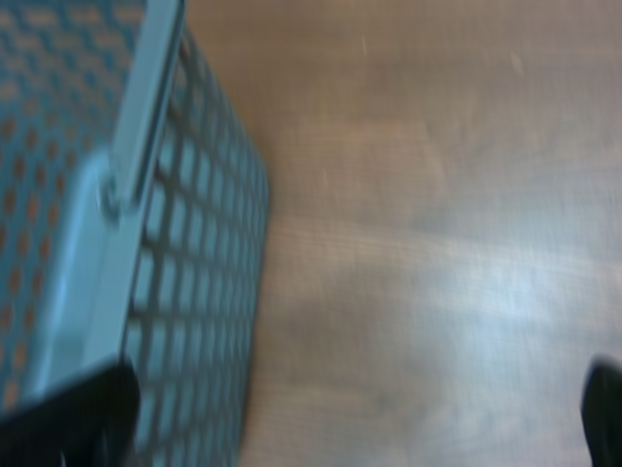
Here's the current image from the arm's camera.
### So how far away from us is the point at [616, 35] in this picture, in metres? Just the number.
0.417

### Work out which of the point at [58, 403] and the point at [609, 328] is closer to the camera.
point at [58, 403]

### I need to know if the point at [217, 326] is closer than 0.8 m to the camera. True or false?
True.

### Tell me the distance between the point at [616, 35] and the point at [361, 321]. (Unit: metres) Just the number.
0.409

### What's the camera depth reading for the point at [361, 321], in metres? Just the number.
0.422

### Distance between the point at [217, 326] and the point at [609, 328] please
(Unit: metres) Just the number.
0.352

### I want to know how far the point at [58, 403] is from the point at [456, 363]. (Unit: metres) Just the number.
0.375

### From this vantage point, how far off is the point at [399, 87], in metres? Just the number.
0.467

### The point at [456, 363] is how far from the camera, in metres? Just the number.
0.390

